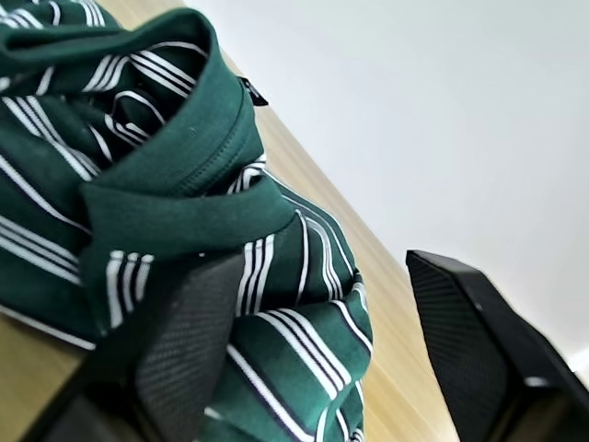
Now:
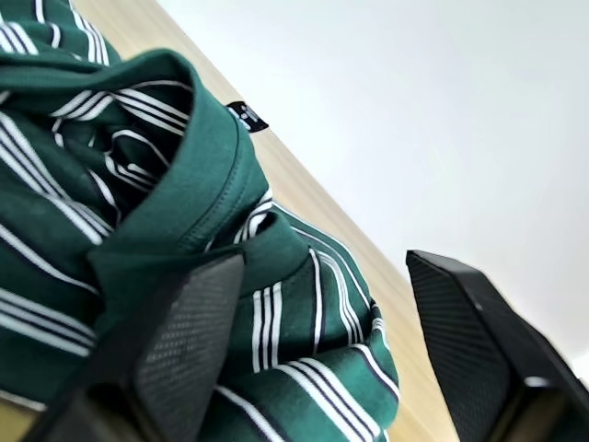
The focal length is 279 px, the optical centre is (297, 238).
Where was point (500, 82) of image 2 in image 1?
[498, 82]
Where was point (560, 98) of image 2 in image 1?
[558, 101]
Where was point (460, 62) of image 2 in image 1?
[460, 60]
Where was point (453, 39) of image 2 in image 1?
[454, 37]
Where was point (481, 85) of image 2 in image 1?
[480, 84]
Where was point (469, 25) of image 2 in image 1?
[471, 24]
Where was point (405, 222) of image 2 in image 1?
[399, 218]
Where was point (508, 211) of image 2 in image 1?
[500, 211]
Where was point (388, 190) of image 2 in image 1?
[384, 185]
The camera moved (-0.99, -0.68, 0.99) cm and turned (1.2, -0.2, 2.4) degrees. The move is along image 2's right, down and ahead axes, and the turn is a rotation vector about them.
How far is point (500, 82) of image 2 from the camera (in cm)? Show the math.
Same point in image 1: (498, 82)
Lens distortion: small
Without the rotation = (498, 82) rotated by (-1.2, 0.2, -2.4) degrees = (491, 81)
Shift in x = 491 - 500 = -9 px, too small to triangulate
Depth by eye ~ 52.3 cm
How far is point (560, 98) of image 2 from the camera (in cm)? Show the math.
Same point in image 1: (558, 101)
Lens distortion: small
Without the rotation = (558, 101) rotated by (-1.2, 0.2, -2.4) degrees = (551, 97)
Shift in x = 551 - 560 = -9 px, too small to triangulate
Depth by eye ~ 51.3 cm
